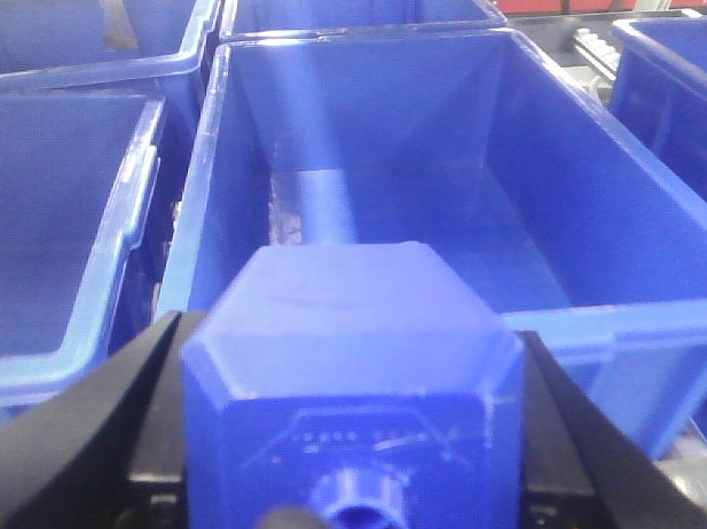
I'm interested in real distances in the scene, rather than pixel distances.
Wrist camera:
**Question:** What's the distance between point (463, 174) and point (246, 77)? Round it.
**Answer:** Roughly 12 inches.

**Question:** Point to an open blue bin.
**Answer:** (445, 162)

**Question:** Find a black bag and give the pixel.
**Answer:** I don't see any black bag in this image.

